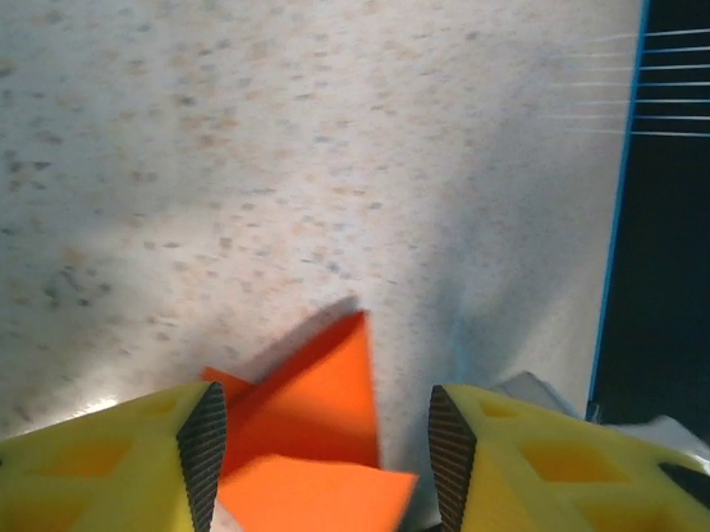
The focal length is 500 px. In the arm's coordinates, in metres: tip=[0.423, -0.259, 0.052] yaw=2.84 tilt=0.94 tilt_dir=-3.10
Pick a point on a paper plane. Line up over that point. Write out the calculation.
Paper plane: pixel (317, 398)
Where the gripper would land: (194, 349)
Error right in the picture ≈ 0.037 m
Error up in the picture ≈ -0.027 m
Picture right, in the arm's axes = (cos(yaw), sin(yaw)) = (cos(2.84), sin(2.84)) = (-0.955, 0.297)
Picture up, in the arm's axes = (-sin(yaw), cos(yaw)) = (-0.297, -0.955)
Move = error right × picture right + error up × picture up = 0.037 × (-0.955, 0.297) + (-0.027) × (-0.297, -0.955) = (-0.027, 0.037) m
New position = tip + move = (0.423, -0.259) + (-0.027, 0.037) = (0.396, -0.222) m
Length of the move = √((-0.027)² + 0.037²) = 0.046 m
Lined up before moving (within 0.02 m)? 0.046 ≥ 0.02, so no
